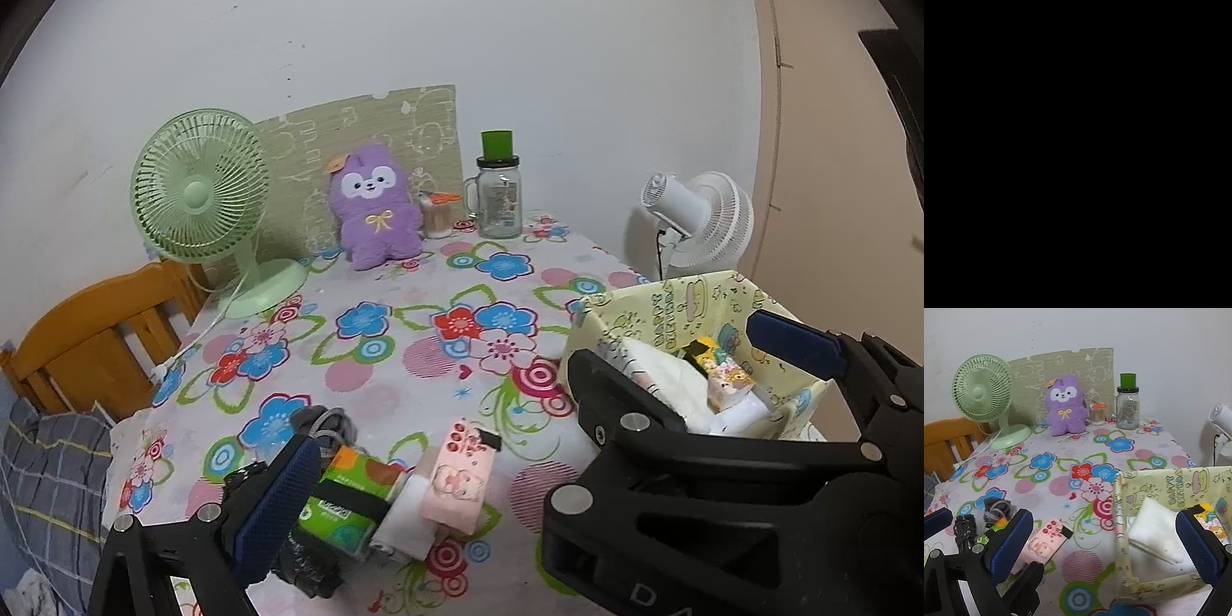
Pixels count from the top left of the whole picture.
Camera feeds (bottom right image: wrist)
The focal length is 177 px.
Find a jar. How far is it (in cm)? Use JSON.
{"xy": [1127, 408], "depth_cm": 55.2}
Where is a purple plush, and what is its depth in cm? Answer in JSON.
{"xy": [1064, 408], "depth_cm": 55.1}
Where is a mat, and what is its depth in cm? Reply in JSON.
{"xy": [1077, 362], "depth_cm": 58.1}
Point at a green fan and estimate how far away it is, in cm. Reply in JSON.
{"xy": [982, 393], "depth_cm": 38.4}
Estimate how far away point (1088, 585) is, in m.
0.193
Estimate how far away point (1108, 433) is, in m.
0.572
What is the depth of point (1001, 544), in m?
0.068
